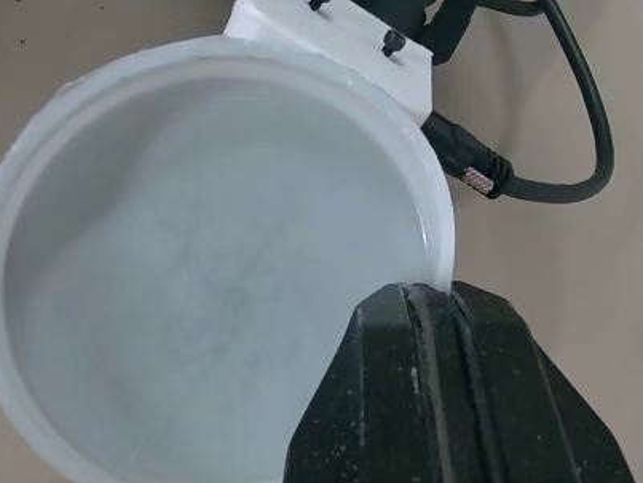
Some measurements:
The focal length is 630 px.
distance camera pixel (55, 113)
About 0.085 meters.

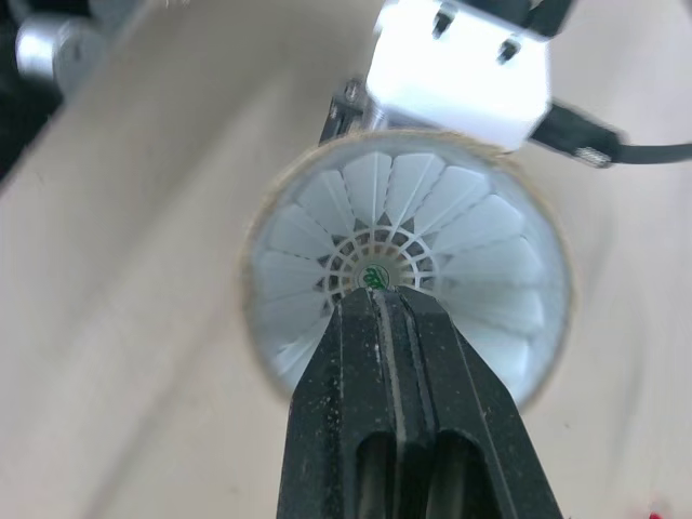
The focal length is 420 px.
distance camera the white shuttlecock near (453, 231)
About 0.114 meters.

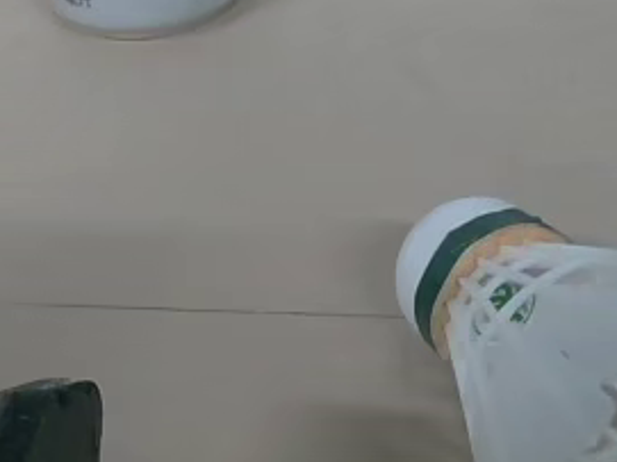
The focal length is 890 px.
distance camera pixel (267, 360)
About 0.138 meters.

